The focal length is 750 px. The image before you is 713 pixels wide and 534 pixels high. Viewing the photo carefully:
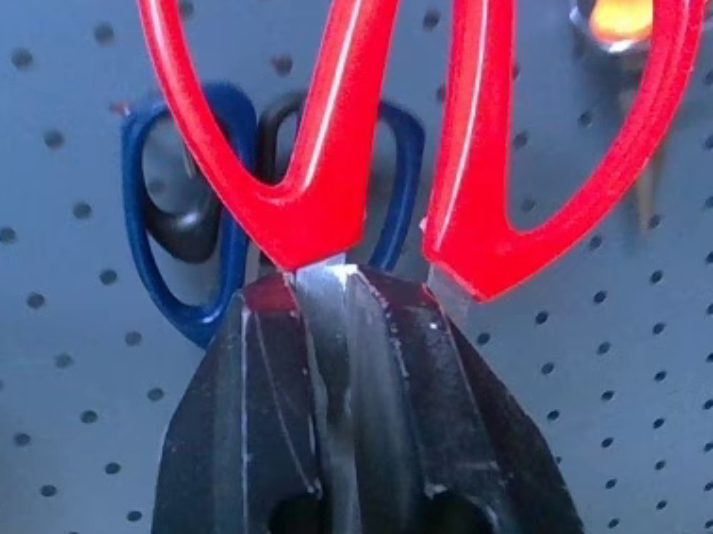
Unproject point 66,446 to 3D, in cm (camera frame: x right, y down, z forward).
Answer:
(-10.5, 6.5, 26.1)

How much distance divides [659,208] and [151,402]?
0.198 metres

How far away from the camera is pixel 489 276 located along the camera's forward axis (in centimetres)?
10.6

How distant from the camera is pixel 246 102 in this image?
0.197m

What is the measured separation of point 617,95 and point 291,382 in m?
0.219

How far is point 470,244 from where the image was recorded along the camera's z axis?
0.339 feet

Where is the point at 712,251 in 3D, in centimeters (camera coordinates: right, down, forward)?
(13.6, -0.6, 30.4)

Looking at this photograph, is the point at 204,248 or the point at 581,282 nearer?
the point at 204,248

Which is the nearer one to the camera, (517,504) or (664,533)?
(517,504)

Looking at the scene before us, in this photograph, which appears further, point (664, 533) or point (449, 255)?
point (664, 533)

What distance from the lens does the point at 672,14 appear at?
0.109m

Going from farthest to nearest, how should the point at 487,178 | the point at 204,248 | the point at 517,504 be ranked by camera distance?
the point at 204,248, the point at 487,178, the point at 517,504

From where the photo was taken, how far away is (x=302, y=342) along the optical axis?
0.262 ft

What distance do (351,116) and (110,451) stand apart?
211 mm

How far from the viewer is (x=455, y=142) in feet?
0.332

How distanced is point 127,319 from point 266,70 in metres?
0.096

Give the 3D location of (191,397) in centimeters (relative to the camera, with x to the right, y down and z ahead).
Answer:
(-1.7, 1.3, 7.6)

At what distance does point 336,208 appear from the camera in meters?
0.098

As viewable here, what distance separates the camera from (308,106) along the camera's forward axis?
98mm

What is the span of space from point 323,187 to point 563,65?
0.176 m

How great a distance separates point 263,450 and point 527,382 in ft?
0.823

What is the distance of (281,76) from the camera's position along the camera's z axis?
8.73 inches

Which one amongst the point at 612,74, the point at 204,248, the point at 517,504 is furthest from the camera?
the point at 612,74
